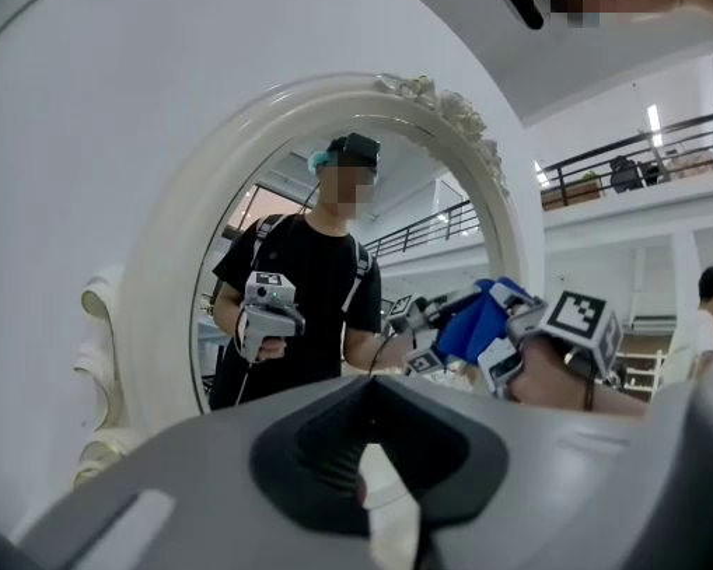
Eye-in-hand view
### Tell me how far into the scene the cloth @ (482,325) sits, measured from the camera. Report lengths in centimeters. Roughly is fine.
28 cm

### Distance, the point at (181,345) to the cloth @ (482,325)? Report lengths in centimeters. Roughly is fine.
35 cm

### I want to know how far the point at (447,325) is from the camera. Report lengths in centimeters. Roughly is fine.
35 cm

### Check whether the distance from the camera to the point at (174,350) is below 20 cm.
Yes

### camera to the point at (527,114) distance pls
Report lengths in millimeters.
2095 mm

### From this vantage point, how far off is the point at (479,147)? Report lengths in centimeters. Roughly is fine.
28 cm

